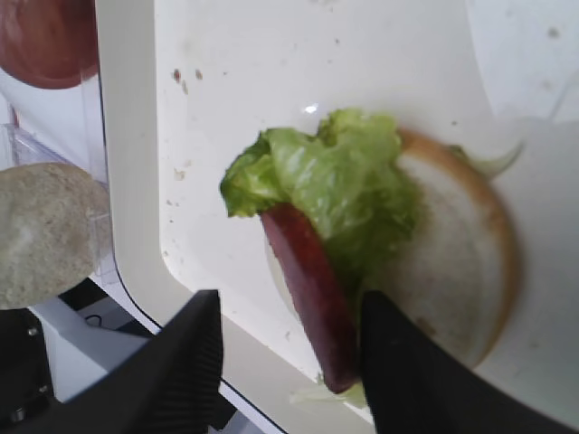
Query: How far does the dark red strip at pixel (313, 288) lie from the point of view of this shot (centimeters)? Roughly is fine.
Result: 12
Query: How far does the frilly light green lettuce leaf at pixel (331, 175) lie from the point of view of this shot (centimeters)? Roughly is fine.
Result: 12
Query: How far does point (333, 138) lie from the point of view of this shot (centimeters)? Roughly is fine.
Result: 12
